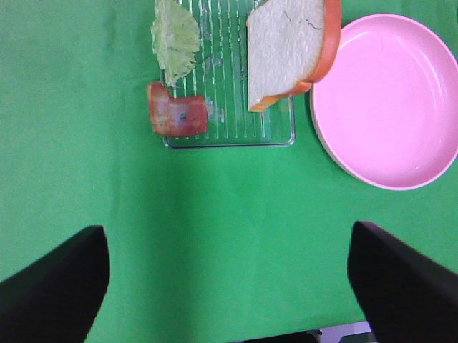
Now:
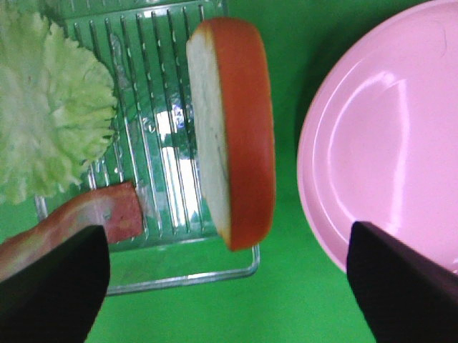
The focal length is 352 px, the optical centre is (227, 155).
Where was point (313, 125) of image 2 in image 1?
hidden
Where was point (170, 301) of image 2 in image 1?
[217, 190]
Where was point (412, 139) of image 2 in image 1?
[368, 95]
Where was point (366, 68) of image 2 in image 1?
[345, 48]
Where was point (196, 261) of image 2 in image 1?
[238, 160]
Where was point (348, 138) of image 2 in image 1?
[334, 88]
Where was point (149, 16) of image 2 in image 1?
out of view
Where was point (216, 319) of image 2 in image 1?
[247, 207]
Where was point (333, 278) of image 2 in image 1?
[324, 182]
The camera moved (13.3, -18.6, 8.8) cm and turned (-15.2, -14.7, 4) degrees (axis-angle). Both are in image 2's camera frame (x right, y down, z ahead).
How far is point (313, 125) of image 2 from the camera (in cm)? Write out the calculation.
Match in image 1: hidden, so can't triangulate
Depth by eye ≈ 24.2 cm
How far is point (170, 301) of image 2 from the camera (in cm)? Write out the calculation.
Match in image 1: (217, 190)
Lens distortion: small
With the camera's turn undone = (217, 190) rotated by (15.2, 14.7, -4) degrees = (309, 93)
Disparity in y = 93 − 301 = -208 px
Pixels from centre = 93 − 155 = -62 px
Depth = (focal length × move down − pixels from centre × move ahead) ÷ disparity = (352 × (-18.6) − (-62) × 8.8) ÷ (-208) = (-6547.2 − (-545.6)) ÷ (-208) = -6001.6 ÷ (-208) = 28.9 cm
